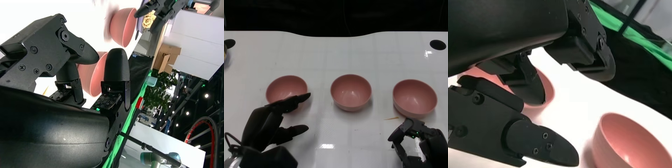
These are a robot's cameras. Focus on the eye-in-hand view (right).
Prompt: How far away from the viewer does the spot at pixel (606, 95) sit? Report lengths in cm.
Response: 56.3 cm

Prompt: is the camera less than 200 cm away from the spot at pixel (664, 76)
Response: yes

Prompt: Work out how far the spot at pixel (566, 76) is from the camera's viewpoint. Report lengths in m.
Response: 0.530 m

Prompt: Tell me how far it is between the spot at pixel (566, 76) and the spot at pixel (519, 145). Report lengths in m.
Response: 0.427 m

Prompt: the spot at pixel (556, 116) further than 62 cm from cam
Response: no

